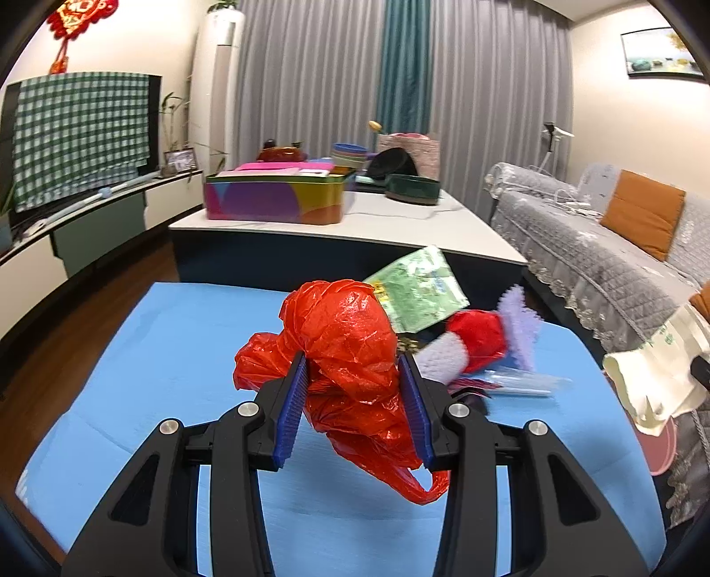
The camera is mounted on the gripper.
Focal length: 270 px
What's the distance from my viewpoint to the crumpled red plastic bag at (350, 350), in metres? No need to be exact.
Approximately 0.10 m.
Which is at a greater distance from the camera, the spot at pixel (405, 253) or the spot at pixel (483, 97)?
My answer is the spot at pixel (483, 97).
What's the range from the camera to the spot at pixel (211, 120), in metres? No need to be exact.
1.45 m, roughly.
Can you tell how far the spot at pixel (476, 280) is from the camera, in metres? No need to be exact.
That's 0.37 m.
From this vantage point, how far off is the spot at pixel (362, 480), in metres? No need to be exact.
About 0.18 m.
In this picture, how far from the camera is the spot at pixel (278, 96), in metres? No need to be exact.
1.74 m.
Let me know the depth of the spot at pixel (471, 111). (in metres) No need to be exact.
Around 1.67 m.
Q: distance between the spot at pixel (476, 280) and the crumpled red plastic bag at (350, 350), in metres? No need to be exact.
The distance is about 0.33 m.
